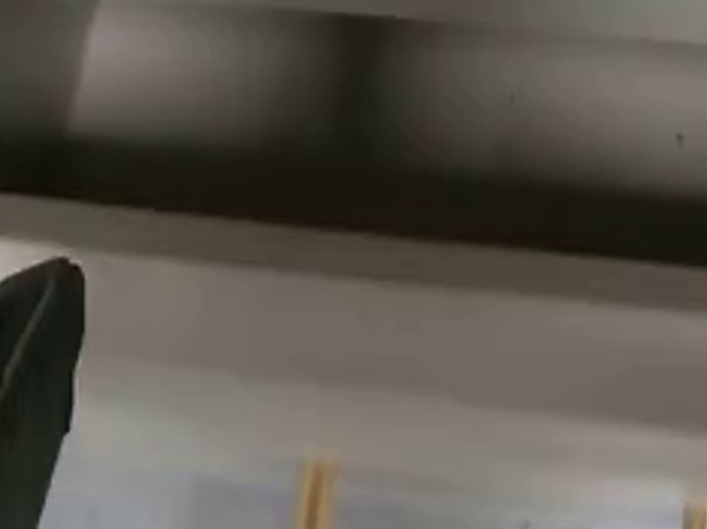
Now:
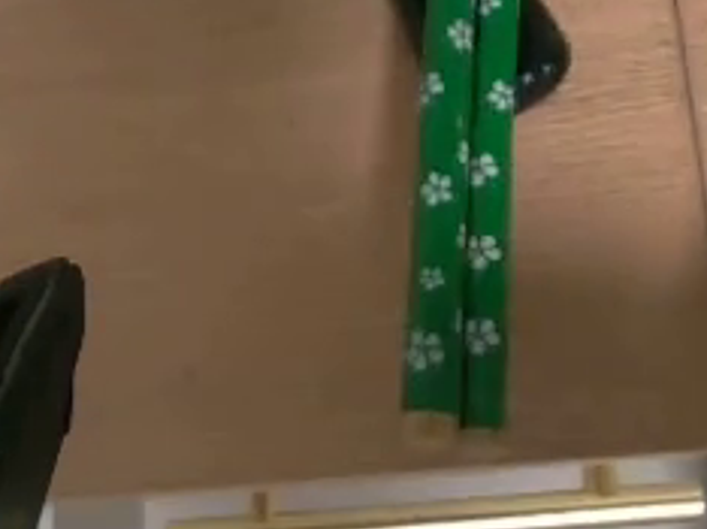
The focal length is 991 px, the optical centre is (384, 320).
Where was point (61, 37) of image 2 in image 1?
out of view
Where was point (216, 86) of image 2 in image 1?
out of view
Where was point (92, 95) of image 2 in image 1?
out of view
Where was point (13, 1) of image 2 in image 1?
out of view
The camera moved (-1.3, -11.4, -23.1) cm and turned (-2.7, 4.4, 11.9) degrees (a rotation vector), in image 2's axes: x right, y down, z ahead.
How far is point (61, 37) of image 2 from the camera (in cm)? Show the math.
In image 1: out of view, so can't triangulate
Estimated depth ≈ 18.4 cm
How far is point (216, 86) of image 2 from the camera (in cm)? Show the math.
In image 1: out of view, so can't triangulate
Estimated depth ≈ 17.9 cm
